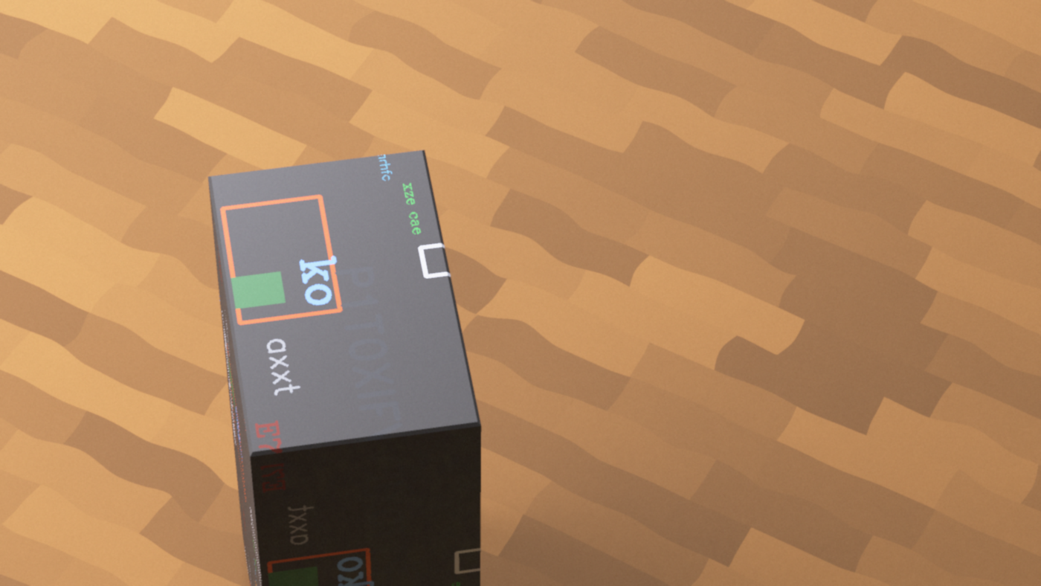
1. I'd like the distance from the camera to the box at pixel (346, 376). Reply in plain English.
The box at pixel (346, 376) is at a depth of 809 millimeters.
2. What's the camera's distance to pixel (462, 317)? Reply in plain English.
Judging by eye, pixel (462, 317) is 1034 millimeters from the camera.
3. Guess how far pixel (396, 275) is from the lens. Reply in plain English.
Pixel (396, 275) sits 829 millimeters from the camera.
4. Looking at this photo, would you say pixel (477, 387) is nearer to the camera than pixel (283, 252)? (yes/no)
no
